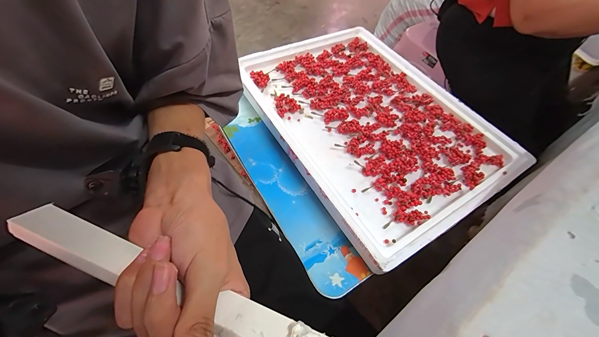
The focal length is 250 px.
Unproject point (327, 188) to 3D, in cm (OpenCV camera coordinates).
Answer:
(5.1, 3.7, 45.9)

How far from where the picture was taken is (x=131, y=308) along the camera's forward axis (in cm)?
13.7

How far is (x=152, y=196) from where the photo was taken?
7.42 inches

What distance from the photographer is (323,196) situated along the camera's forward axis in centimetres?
46.2

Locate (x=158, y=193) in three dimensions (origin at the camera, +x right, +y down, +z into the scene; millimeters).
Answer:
(-105, 19, 188)

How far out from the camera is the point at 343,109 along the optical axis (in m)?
0.602

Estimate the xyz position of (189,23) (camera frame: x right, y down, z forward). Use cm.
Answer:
(-10.2, -13.4, 23.5)

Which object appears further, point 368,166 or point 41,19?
point 368,166

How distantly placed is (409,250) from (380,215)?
8.2 cm

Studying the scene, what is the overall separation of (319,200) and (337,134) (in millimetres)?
164

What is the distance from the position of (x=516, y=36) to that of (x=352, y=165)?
55.8 centimetres

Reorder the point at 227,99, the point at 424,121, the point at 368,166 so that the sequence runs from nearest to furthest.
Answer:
1. the point at 227,99
2. the point at 368,166
3. the point at 424,121

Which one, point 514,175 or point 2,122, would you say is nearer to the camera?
point 2,122

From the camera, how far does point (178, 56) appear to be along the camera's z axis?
0.248 meters

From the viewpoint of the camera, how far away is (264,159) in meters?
0.555

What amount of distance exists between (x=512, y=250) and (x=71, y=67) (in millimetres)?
449

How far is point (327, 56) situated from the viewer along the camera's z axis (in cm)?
74.1

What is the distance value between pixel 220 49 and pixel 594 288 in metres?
0.471

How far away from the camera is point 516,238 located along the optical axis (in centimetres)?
29.5

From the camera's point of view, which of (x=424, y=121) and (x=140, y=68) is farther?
(x=424, y=121)

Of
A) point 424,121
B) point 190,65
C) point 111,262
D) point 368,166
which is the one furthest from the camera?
point 424,121

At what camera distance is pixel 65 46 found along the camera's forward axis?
0.179 metres

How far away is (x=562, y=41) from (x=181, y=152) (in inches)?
35.72
